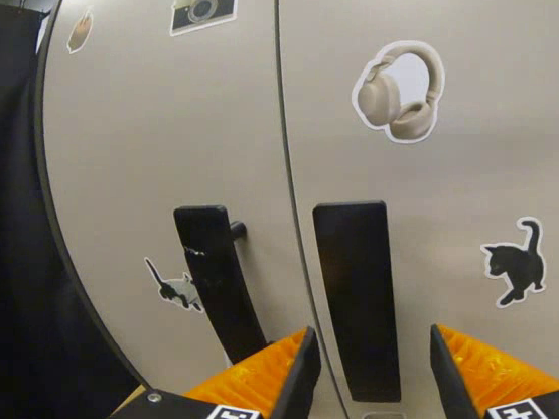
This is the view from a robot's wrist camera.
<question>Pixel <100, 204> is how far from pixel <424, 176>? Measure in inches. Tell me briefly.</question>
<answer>Straight-line distance, pixel <424, 176> to pixel <100, 204>: 9.1in.</answer>
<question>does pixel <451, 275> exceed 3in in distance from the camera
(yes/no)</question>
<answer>yes</answer>
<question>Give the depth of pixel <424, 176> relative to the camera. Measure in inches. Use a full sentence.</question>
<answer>Along the camera's viewing axis, pixel <424, 176> is 5.5in out.</answer>
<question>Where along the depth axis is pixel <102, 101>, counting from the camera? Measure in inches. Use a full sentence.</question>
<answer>Relative to the camera, pixel <102, 101> sits at a depth of 8.0in.</answer>
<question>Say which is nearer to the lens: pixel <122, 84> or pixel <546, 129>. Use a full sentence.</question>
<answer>For pixel <122, 84> versus pixel <546, 129>, closer to the camera is pixel <546, 129>.</answer>
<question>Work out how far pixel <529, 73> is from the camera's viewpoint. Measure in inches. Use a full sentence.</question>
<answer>From the look of it, pixel <529, 73> is 4.1in from the camera.</answer>
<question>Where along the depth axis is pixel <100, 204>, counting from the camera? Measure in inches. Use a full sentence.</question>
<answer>The depth at pixel <100, 204> is 9.0in.</answer>
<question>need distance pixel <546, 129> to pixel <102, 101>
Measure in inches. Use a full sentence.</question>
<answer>Pixel <546, 129> and pixel <102, 101> are 11.1in apart.</answer>
